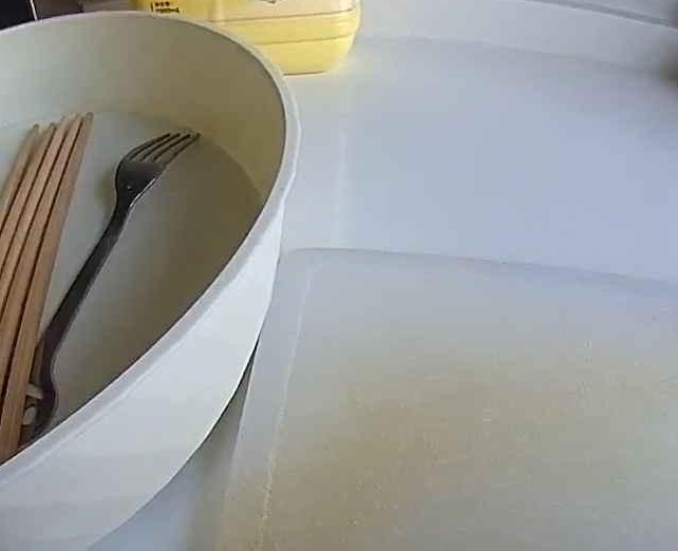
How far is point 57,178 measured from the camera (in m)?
0.28

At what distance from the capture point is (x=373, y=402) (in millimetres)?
212

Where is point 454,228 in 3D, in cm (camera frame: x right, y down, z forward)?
(5.1, -2.2, 28.6)

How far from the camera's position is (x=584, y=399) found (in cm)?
21.2

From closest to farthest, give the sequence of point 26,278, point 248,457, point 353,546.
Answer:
point 353,546
point 248,457
point 26,278

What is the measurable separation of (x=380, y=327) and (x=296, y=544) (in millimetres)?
87

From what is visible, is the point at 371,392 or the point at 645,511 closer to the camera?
the point at 645,511

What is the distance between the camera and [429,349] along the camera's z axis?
22.8 cm

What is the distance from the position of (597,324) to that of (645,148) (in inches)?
6.62

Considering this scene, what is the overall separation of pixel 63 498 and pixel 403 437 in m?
0.11

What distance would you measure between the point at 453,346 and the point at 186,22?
18.6cm

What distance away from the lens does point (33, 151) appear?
0.998 feet

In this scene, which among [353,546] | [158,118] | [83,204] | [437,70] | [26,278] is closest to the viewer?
[353,546]

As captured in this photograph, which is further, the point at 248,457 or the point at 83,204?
the point at 83,204

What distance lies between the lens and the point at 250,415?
0.21m

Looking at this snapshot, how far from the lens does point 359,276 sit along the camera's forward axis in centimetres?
25.4

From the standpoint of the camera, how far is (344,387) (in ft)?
0.71

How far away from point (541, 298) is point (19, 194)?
0.765 feet

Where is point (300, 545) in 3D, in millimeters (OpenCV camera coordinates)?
(-12, 78, 176)

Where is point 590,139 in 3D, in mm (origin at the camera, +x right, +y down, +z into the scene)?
(142, -83, 350)

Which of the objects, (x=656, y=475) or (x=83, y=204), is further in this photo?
(x=83, y=204)

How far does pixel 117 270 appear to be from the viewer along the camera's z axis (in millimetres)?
241

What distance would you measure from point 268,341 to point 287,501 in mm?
64
